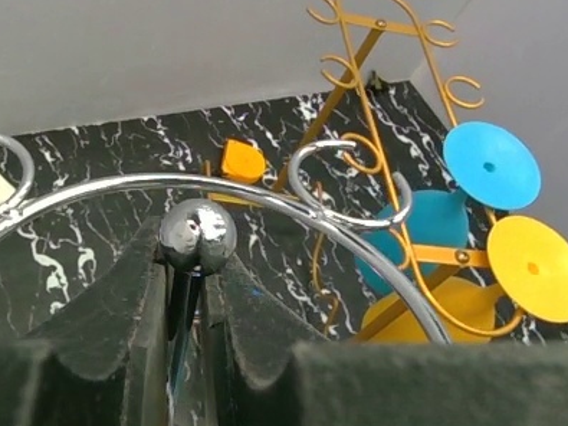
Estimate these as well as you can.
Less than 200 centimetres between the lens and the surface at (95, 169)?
Yes.
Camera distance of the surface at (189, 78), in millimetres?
804 millimetres.
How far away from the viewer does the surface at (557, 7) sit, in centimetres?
89.5 centimetres.
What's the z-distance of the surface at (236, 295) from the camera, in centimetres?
10.0 centimetres.
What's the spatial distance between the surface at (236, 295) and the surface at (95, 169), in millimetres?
681 millimetres.
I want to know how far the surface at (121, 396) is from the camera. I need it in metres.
0.063 metres.
